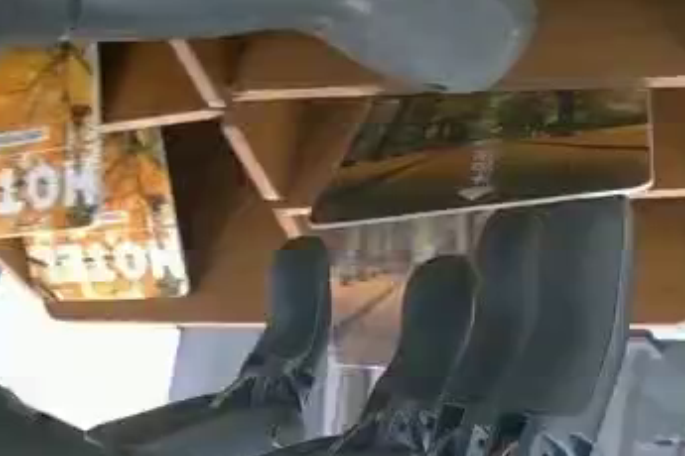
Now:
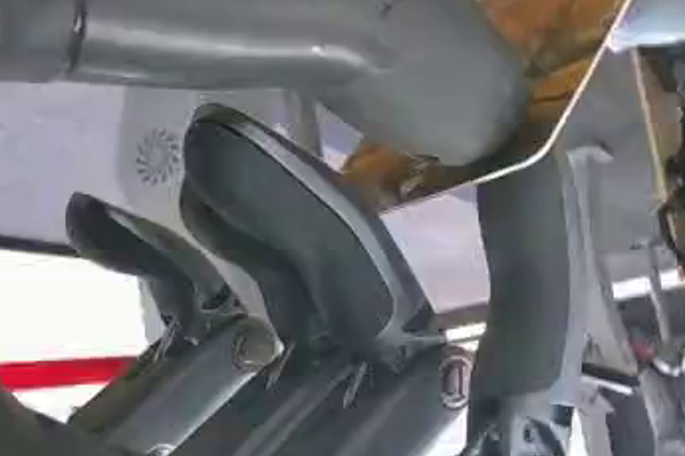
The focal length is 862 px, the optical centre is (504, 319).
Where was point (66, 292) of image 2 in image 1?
[107, 337]
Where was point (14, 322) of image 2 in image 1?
[49, 353]
